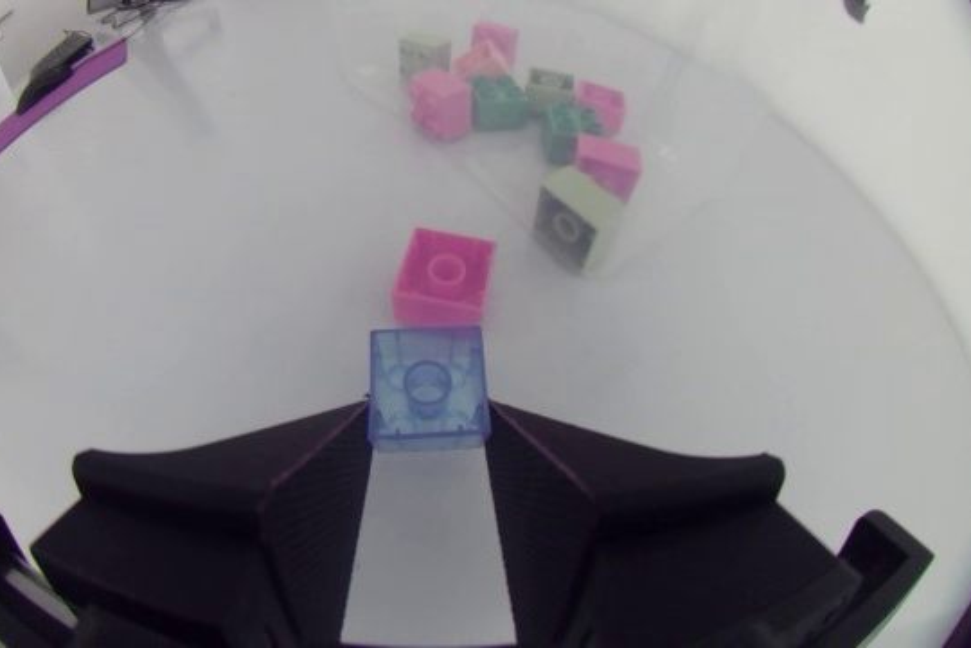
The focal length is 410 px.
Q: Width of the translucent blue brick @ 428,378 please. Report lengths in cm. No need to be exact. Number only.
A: 3
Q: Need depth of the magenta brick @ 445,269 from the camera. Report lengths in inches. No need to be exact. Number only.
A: 6
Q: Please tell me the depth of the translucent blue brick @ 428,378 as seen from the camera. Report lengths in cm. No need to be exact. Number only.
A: 10
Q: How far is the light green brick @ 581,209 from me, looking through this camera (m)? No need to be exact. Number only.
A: 0.14
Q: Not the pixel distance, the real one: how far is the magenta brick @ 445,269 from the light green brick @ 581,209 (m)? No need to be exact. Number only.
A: 0.06
